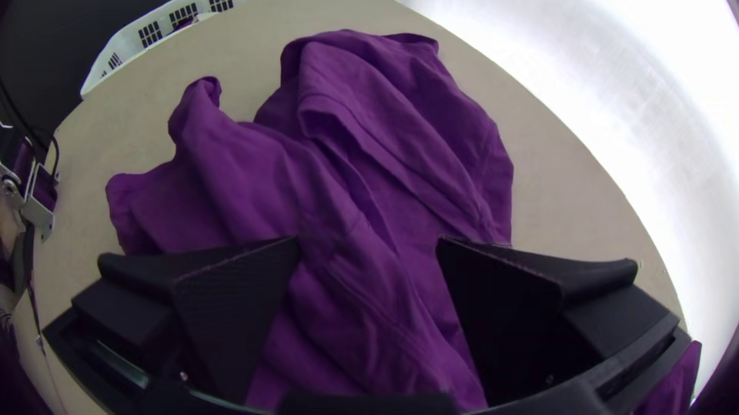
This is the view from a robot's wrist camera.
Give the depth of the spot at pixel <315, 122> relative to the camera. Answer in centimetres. Approx. 14.6 cm.
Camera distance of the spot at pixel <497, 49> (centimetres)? Approx. 36.6 cm.
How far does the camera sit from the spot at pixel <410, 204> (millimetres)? Approx. 161 mm.
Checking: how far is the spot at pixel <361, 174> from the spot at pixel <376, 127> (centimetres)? Approx. 3.4 cm.
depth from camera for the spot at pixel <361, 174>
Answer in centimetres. Approx. 15.7 cm.
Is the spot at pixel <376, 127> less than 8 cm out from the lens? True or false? False.
